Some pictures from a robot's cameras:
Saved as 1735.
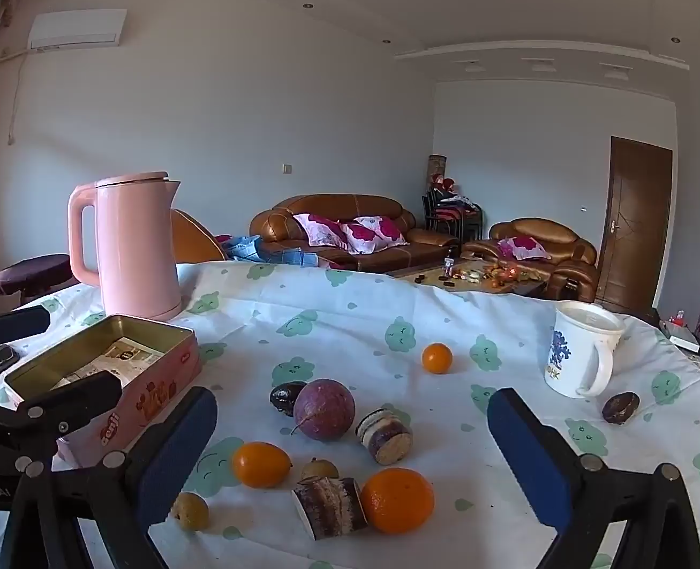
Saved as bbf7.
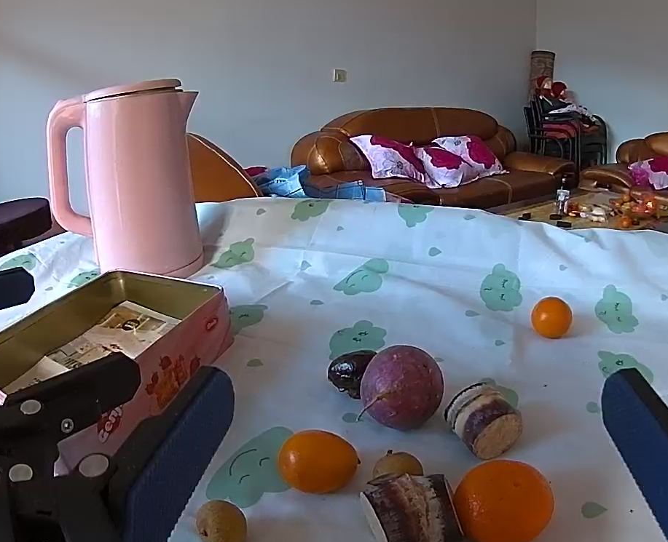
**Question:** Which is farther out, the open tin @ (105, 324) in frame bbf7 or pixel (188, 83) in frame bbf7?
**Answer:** pixel (188, 83) in frame bbf7

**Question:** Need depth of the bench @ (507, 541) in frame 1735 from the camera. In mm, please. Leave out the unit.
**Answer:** 150

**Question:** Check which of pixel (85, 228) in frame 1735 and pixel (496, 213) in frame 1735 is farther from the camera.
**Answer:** pixel (496, 213) in frame 1735

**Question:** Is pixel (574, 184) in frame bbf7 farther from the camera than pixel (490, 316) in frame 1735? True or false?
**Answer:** true

